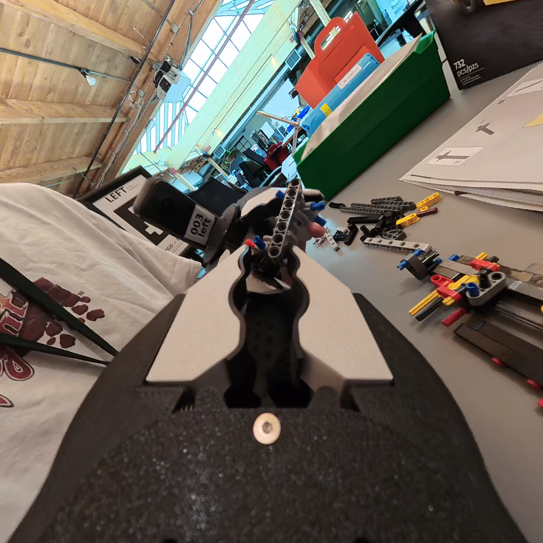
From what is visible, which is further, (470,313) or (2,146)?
(2,146)

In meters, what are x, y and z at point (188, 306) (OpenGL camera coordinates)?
(-0.032, -0.014, -0.087)

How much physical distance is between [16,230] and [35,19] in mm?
4158

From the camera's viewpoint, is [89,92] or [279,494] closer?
[279,494]

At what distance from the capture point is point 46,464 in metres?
0.164

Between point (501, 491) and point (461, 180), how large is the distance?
0.250m

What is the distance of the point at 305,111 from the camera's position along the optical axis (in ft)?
12.618

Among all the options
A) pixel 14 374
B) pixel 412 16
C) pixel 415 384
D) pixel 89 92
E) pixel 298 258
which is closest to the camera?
pixel 415 384

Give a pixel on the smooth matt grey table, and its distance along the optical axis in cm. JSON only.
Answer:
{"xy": [367, 273], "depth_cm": 25.9}

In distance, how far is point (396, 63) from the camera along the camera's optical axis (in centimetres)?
37.9

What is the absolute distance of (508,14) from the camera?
10.80 inches

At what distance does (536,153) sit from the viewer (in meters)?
0.190

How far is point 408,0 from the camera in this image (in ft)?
12.032

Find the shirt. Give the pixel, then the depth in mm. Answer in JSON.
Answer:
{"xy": [88, 249], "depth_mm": 306}

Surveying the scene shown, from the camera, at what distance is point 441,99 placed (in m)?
0.396

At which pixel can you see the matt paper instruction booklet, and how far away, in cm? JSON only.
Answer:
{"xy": [484, 158], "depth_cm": 23.5}

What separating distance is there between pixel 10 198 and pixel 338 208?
1.570 ft

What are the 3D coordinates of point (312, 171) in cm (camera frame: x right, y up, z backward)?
(8.2, 20.1, -45.9)

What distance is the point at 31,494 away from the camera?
0.493ft

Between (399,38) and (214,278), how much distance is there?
5.683 metres
